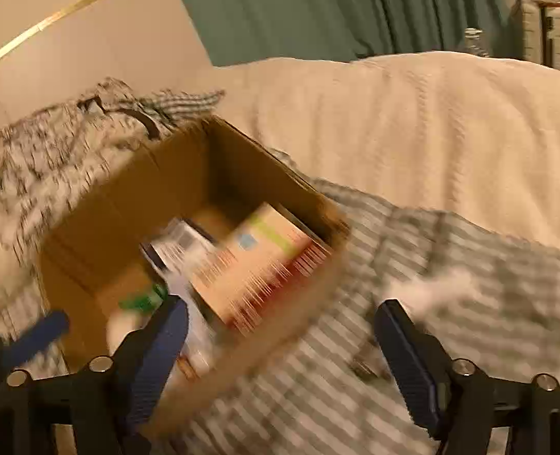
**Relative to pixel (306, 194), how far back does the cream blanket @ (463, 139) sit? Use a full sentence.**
Behind pixel (306, 194), at a greater camera distance, sits the cream blanket @ (463, 139), by 4.2in.

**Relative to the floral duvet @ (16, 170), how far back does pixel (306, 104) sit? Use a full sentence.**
Behind the floral duvet @ (16, 170), at a greater camera distance, sits pixel (306, 104), by 9.6in.

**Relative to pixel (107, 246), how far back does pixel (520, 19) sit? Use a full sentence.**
Behind pixel (107, 246), at a greater camera distance, sits pixel (520, 19), by 30.4in.

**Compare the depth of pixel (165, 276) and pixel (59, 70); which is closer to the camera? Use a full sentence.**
Out of pixel (165, 276) and pixel (59, 70), closest to the camera is pixel (165, 276).

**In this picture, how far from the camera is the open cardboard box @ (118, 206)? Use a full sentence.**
From the viewpoint of this photo, the open cardboard box @ (118, 206) is 13.5in away.

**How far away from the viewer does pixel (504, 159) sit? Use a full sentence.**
The depth at pixel (504, 159) is 13.4in.

